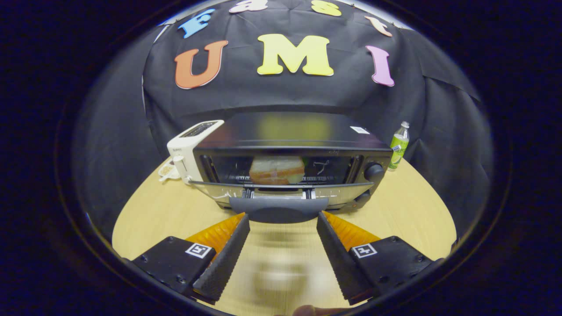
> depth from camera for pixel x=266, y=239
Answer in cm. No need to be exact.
That's 23 cm.
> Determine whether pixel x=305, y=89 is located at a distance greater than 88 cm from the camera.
no
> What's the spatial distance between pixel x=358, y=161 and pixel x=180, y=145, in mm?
I'd say 373 mm.
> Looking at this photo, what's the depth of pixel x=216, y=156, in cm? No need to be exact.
Its depth is about 19 cm.
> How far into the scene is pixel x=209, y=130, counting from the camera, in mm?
Its depth is about 332 mm.
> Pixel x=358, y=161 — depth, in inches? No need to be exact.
Looks like 8 in.
